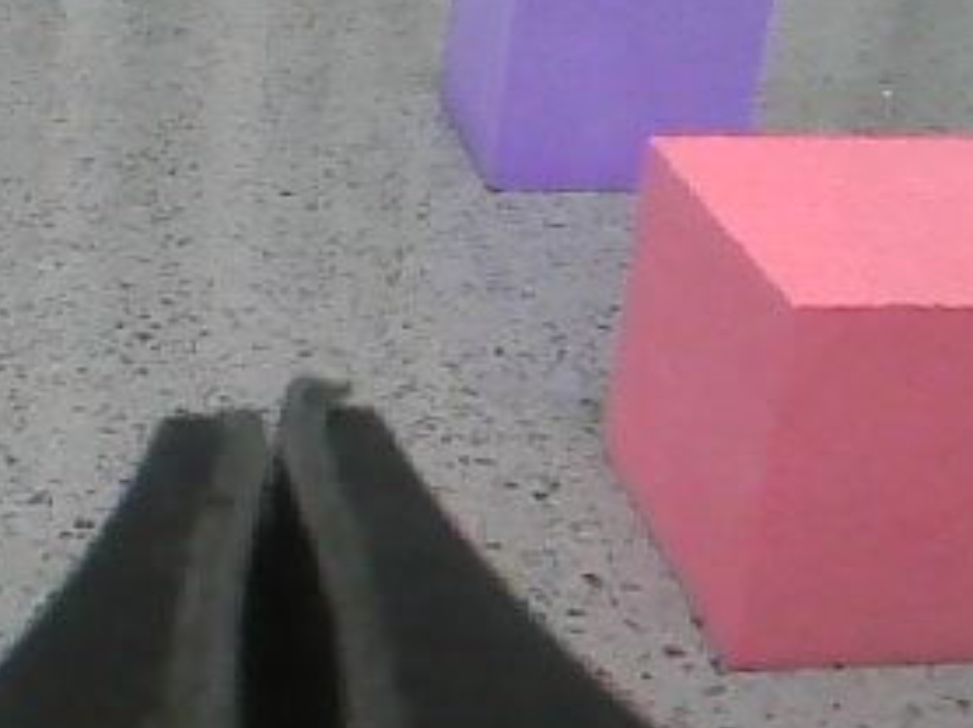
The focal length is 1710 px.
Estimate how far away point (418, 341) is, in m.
0.333
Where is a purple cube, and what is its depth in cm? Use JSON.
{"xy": [607, 8], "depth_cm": 38.7}
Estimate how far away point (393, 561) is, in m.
0.095
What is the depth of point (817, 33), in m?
0.531
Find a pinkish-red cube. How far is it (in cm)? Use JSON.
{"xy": [904, 376], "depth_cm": 23.2}
